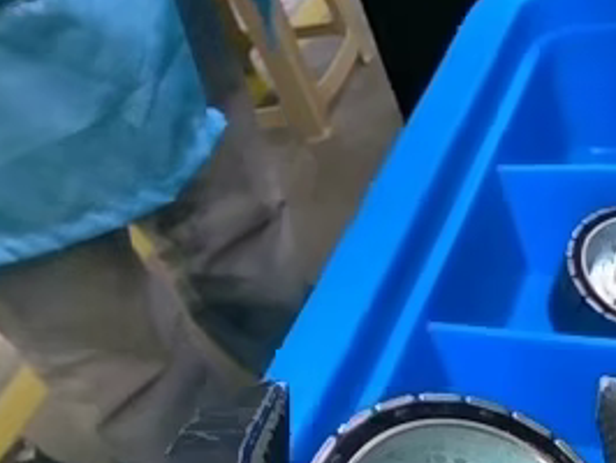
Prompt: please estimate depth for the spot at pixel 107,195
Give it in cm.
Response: 73.3

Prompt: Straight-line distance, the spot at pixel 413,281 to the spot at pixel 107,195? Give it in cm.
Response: 57.9

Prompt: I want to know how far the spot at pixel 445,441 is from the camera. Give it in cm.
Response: 9.6

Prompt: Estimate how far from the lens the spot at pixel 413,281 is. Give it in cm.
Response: 18.4

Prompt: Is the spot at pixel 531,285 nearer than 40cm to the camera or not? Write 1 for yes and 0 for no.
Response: 1

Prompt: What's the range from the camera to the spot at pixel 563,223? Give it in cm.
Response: 20.6

